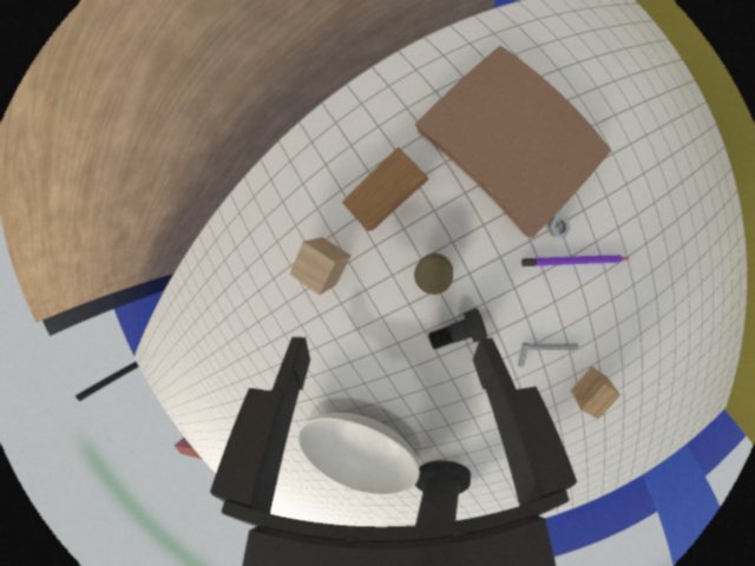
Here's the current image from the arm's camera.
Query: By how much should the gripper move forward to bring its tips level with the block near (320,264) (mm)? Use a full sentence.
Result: Looking down the gripper's axis, the fingertips are behind the block near (320,264) by 105 mm.
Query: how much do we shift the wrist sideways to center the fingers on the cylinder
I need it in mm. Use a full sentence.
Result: The side offset from the fingertips to the cylinder works out to 40 mm to the right.
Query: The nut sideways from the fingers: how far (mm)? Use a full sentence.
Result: The left/right gap between the gripper fingers and the nut measures 164 mm to the right.
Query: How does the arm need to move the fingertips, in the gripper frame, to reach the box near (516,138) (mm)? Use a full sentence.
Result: The three-part move needed to put the fingertips on the box near (516,138) is 106 mm to the right, 128 mm up and 102 mm forward.
